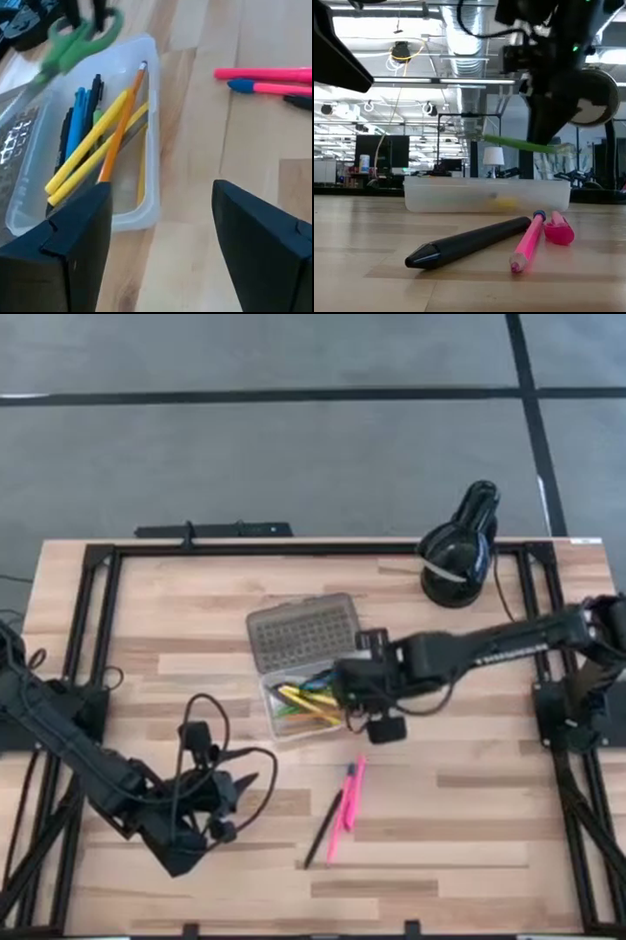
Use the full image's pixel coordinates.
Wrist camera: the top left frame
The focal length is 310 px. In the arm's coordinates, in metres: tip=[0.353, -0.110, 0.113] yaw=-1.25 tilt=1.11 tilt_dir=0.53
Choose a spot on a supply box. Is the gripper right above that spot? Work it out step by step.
Supply box: pixel (135, 218)
Going straight down, the gripper lands at: (231, 290)
Offset right in the image ≈ -0.051 m
Offset up in the image ≈ 0.045 m
Image right, in the arm's axes = (cos(yaw), sin(yaw)) = (cos(-1.25), sin(-1.25)) = (0.315, -0.949)
Image up, in the arm's axes = (-sin(yaw), cos(yaw)) = (0.949, 0.315)
Move = offset right × image right + offset up × image up = -0.051 × (0.315, -0.949) + 0.045 × (0.949, 0.315) = (0.027, 0.063) m
New position = tip + move = (0.353, -0.110) + (0.027, 0.063) = (0.380, -0.047) m
Distance to move = √(0.027² + 0.063²) = 0.069 m
Lined up (within 0.02 m)? 0.069 ≥ 0.02, so no
